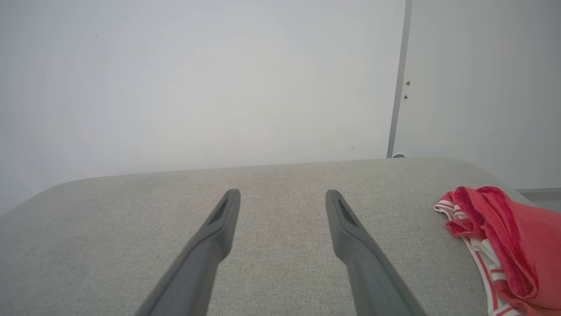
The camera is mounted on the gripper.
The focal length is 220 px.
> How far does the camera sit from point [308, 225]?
Point [308, 225] sits 30.1 cm from the camera.
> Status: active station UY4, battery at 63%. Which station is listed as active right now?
The active station is UY4.
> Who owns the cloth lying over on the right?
I can't tell who owns it from the photo.
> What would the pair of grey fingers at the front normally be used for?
Gripping and picking things up
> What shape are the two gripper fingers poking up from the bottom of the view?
They are long and narrow with rounded tips.
